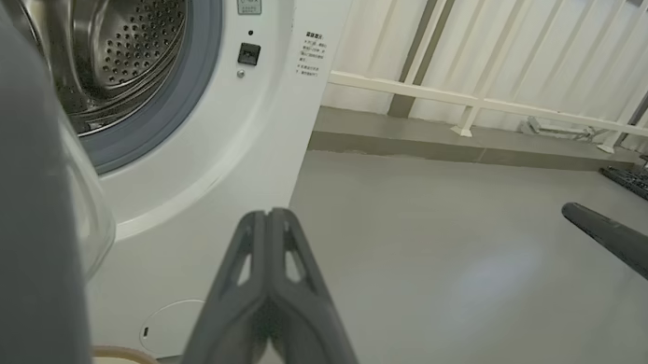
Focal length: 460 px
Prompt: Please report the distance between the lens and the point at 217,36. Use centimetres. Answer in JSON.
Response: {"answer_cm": 42.4}

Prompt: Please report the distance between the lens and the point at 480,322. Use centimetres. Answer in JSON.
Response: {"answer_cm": 95.0}

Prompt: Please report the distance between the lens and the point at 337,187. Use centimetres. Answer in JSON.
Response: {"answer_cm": 127.5}

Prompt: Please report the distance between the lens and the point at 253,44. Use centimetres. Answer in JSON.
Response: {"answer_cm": 44.6}

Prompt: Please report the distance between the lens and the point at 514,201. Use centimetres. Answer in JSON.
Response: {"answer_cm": 151.8}

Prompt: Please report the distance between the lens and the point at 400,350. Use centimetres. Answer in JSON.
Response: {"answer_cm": 81.8}

